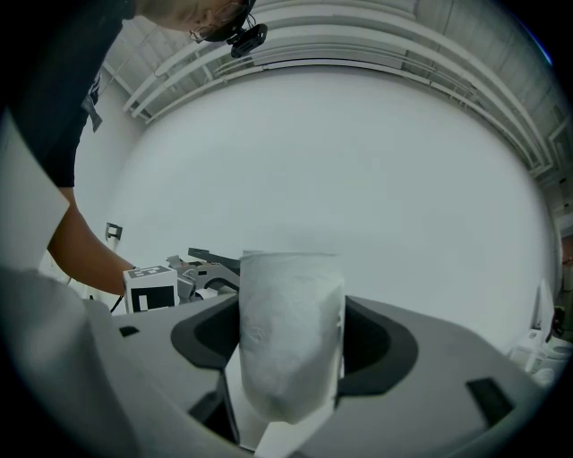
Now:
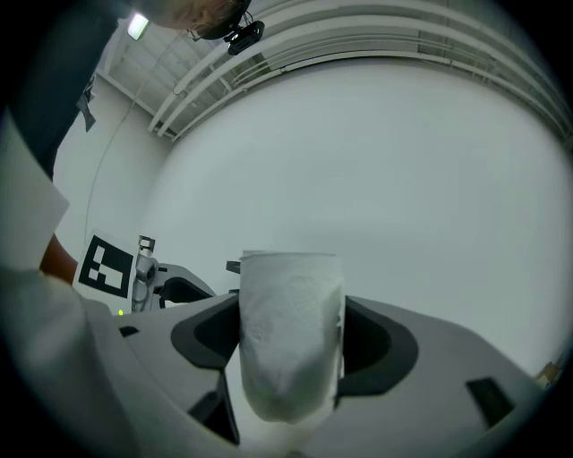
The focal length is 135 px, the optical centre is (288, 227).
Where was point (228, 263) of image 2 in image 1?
[190, 249]
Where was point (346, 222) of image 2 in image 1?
[284, 220]
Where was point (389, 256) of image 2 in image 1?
[315, 249]
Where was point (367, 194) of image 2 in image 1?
[305, 199]
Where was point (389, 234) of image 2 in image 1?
[317, 233]
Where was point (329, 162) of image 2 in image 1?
[280, 169]
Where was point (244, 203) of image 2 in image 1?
[207, 198]
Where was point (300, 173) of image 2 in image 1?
[255, 176]
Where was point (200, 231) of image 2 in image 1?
[166, 220]
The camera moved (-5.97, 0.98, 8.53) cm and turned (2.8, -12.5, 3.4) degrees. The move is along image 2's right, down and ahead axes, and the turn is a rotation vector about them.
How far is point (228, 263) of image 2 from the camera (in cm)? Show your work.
Same point in image 1: (190, 249)
Lens distortion: too large to triangulate
Estimated depth ≈ 29.7 cm
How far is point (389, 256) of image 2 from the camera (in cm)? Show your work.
Same point in image 1: (315, 249)
Lens distortion: too large to triangulate
Estimated depth ≈ 24.0 cm
